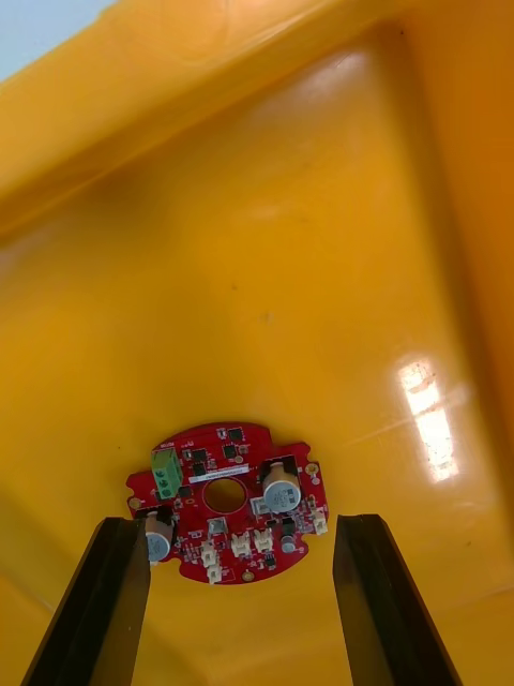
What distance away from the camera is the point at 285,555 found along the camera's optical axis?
205mm

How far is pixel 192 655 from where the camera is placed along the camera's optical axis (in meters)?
0.267

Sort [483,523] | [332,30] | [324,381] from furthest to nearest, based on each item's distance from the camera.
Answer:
[483,523] → [324,381] → [332,30]

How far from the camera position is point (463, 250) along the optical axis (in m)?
0.159

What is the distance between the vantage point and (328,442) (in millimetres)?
194

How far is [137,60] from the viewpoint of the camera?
0.125 m

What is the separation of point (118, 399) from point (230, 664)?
21.5 cm

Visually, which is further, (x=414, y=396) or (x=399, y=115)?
(x=414, y=396)

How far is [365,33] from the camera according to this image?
128mm

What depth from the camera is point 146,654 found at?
262 millimetres

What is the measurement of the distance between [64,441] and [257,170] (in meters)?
0.142

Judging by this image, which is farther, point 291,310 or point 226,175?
point 291,310

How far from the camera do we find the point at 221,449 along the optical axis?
18.8cm

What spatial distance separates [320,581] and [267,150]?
0.228 m

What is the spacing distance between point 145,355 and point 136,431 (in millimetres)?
39

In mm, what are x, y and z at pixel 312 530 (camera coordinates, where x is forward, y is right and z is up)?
(201, 31, -95)

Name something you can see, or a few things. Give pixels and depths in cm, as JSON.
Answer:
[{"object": "board", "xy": [226, 497], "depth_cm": 19.7}]

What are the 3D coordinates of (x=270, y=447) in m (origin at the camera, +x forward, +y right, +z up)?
(0.188, 0.011, -0.051)
